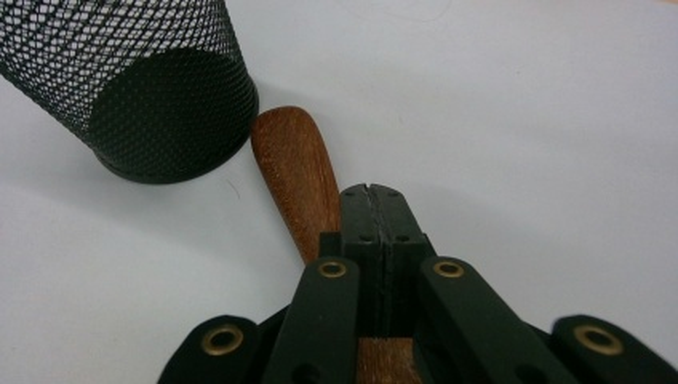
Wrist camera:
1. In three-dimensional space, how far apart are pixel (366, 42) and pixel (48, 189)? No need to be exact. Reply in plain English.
Just about 18cm.
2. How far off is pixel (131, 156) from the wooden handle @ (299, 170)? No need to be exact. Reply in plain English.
My estimate is 7cm.
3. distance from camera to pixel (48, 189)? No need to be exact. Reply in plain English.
16cm or so.
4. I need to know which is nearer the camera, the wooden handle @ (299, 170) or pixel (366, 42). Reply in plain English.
Pretty sure it's the wooden handle @ (299, 170).
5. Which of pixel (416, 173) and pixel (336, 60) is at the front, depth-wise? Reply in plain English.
Closer: pixel (416, 173)
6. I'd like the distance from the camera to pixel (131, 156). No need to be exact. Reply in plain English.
Close to 14cm.
